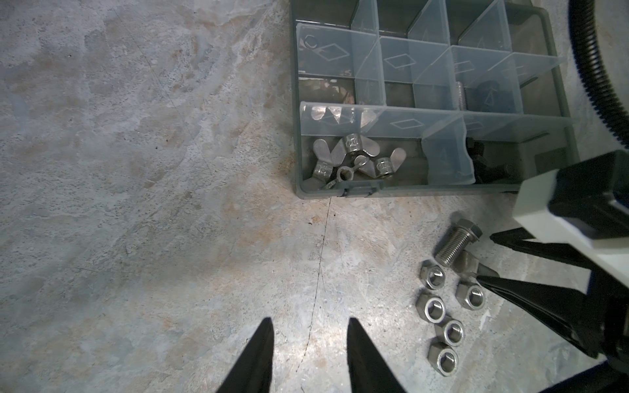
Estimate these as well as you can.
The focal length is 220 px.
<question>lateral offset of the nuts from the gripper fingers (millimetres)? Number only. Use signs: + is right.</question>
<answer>115</answer>
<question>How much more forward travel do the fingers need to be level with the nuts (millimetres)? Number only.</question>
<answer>93</answer>
